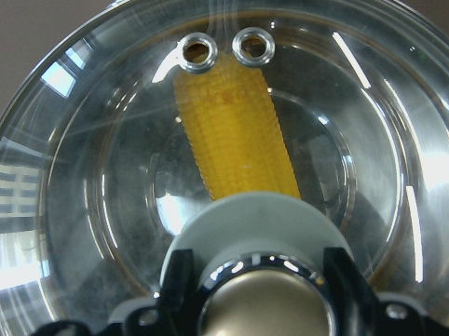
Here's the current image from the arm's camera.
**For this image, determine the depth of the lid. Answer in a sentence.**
The estimated depth of the lid from the camera is 24 centimeters.

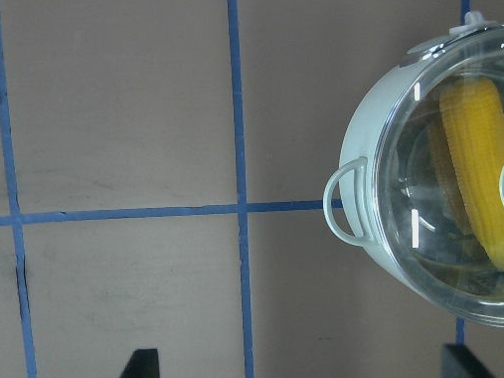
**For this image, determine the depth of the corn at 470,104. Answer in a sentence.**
The estimated depth of the corn at 470,104 from the camera is 40 centimeters.

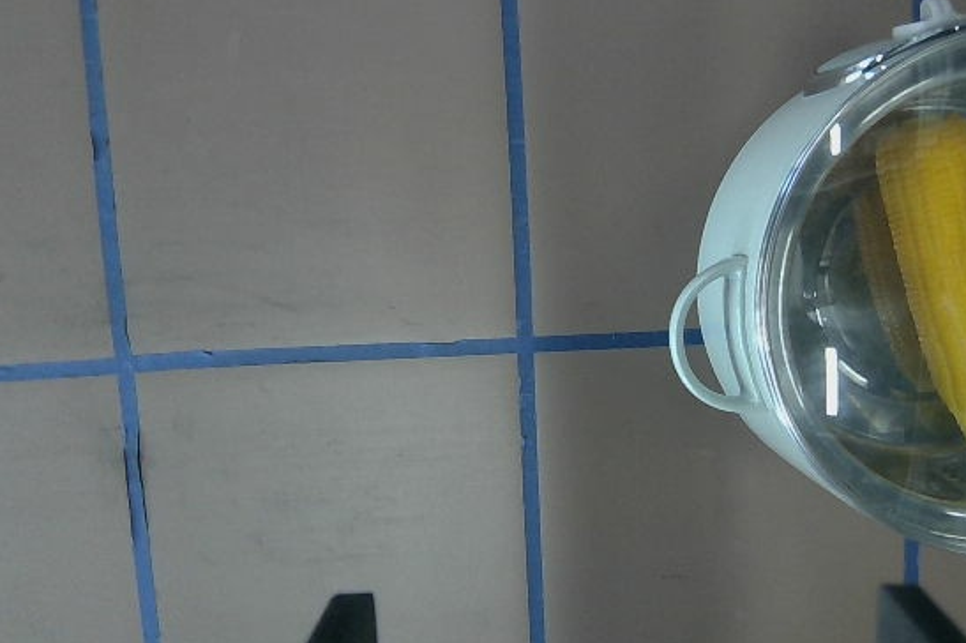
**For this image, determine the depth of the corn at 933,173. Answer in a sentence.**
The estimated depth of the corn at 933,173 from the camera is 40 centimeters.

